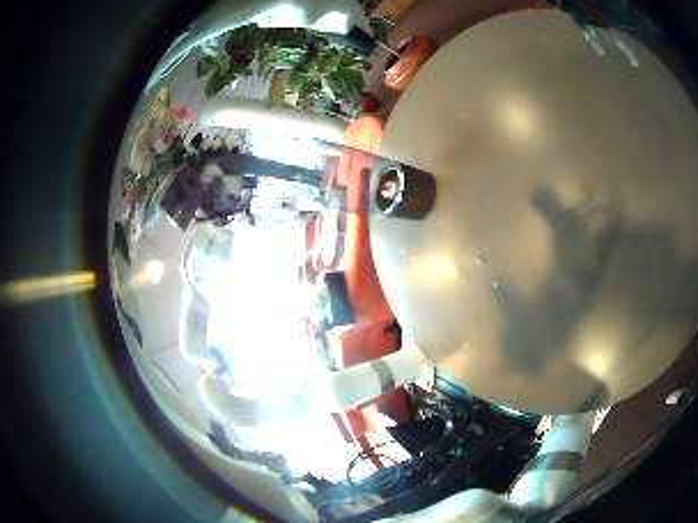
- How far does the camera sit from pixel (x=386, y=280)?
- 500 mm
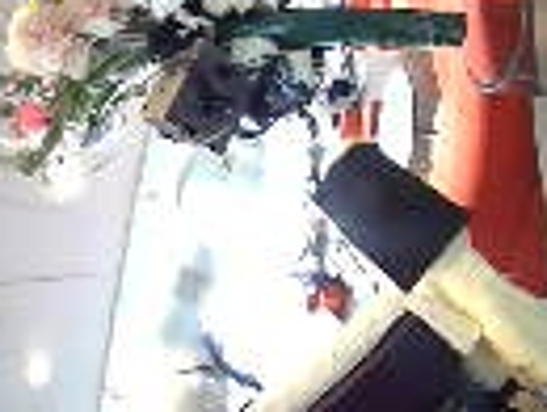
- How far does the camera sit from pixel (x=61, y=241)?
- 2224 mm
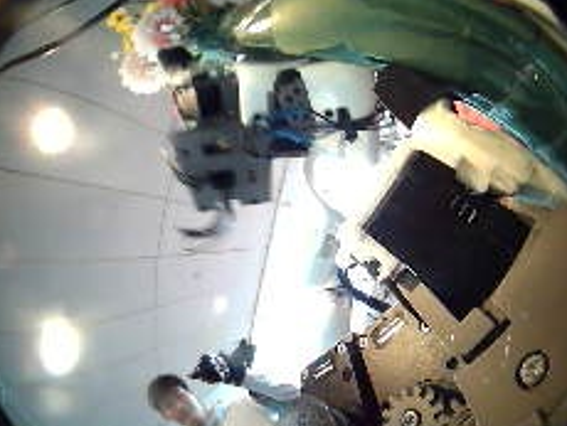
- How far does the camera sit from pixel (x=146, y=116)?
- 1320 mm
